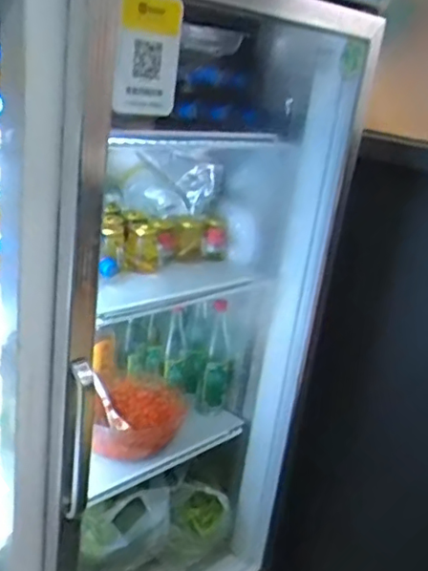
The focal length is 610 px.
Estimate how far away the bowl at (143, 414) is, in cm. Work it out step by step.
Endpoints: (95, 410), (186, 410)
True span ≈ 17.6 cm
Span in pixels = 186 − 95 = 91 px
Depth = focal length × true span / span in pixels = 610 × 17.6 / 91 = 118.0 cm
